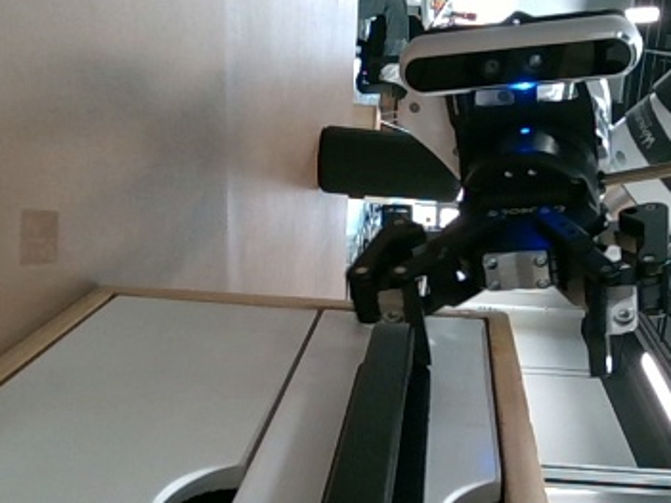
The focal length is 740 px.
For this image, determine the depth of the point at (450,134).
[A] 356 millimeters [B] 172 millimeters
[A] 356 millimeters
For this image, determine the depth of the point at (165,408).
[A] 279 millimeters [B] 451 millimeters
[A] 279 millimeters
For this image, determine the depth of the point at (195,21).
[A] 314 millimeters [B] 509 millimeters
[B] 509 millimeters
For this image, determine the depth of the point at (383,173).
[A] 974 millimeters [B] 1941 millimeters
[A] 974 millimeters
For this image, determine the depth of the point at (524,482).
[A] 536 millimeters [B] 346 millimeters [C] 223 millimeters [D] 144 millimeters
[C] 223 millimeters
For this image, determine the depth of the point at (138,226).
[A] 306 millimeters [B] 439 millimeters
[B] 439 millimeters
